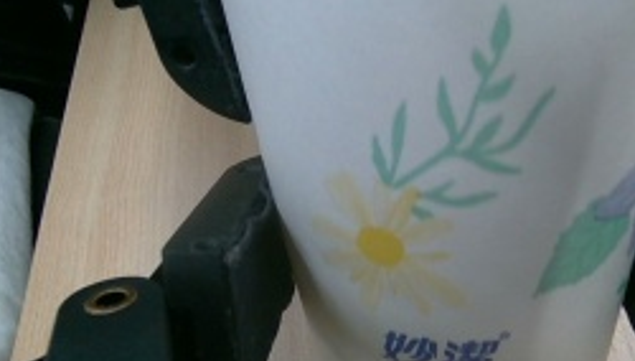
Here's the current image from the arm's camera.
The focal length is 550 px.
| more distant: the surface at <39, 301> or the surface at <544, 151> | The surface at <39, 301> |
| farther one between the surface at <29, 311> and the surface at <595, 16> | The surface at <29, 311> |
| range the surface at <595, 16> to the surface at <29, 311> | 21 centimeters |
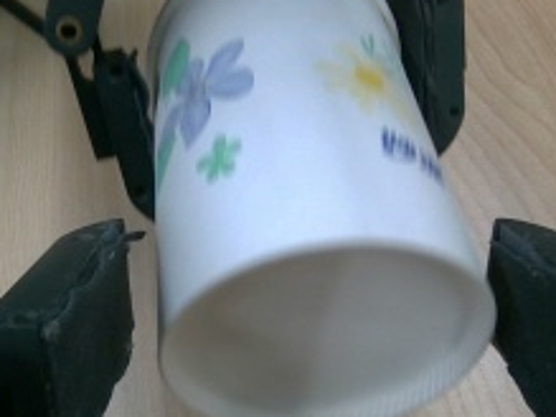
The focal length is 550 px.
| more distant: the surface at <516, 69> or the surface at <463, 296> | The surface at <516, 69> |
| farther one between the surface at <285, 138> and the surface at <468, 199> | The surface at <468, 199> |
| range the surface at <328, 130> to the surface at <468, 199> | 13 centimeters |
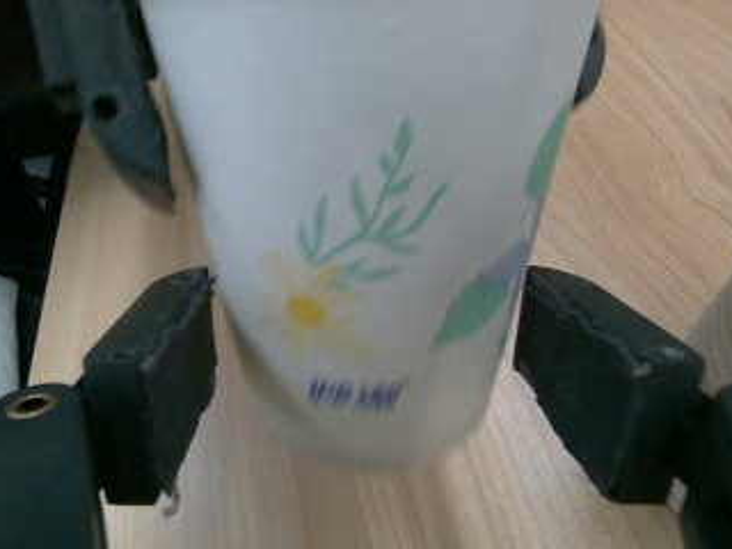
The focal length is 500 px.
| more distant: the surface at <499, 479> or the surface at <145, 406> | The surface at <499, 479> |
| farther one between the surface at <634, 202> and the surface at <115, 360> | The surface at <634, 202> |
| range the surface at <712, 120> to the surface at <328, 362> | 25 centimeters |
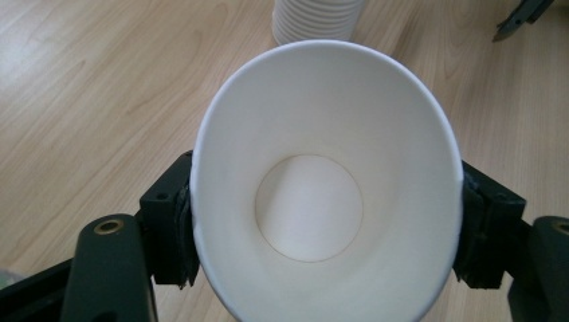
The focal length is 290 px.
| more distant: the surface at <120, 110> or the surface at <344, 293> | The surface at <120, 110> |
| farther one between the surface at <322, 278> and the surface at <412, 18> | The surface at <412, 18> |
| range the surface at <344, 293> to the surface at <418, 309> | 2 centimeters |
